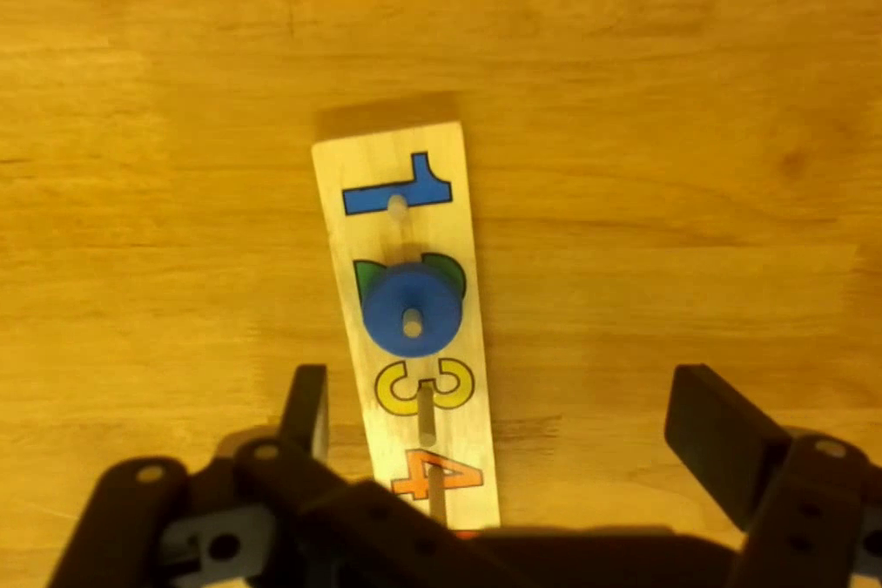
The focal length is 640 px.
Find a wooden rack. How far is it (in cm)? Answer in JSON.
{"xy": [443, 227], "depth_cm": 24.0}
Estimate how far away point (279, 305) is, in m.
0.262
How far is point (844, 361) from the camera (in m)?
0.269
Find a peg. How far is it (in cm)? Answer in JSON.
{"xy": [413, 325], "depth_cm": 23.8}
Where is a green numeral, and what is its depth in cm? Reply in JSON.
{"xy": [367, 276], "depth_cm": 24.9}
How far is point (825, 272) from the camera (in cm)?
25.2
